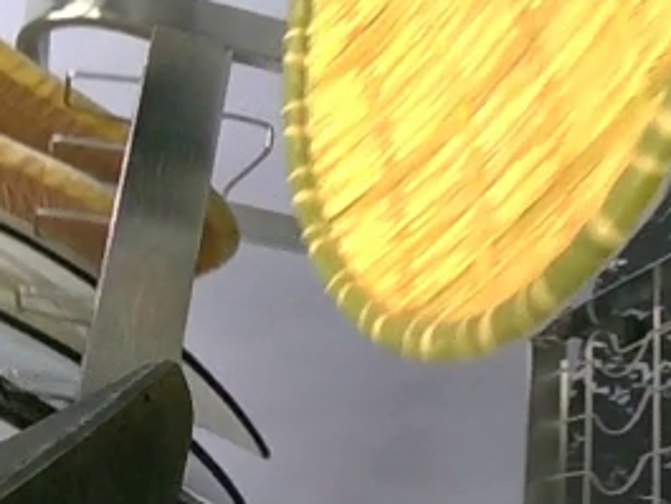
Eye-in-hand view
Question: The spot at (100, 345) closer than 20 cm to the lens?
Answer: Nope.

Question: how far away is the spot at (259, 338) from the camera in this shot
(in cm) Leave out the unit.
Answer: 72.3

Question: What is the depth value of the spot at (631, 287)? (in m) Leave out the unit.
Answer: 0.717

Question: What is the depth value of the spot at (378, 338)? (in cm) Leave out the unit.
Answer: 22.4

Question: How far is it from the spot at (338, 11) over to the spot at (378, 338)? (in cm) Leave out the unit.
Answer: 10.3

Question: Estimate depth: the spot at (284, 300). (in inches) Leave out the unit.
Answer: 28.5

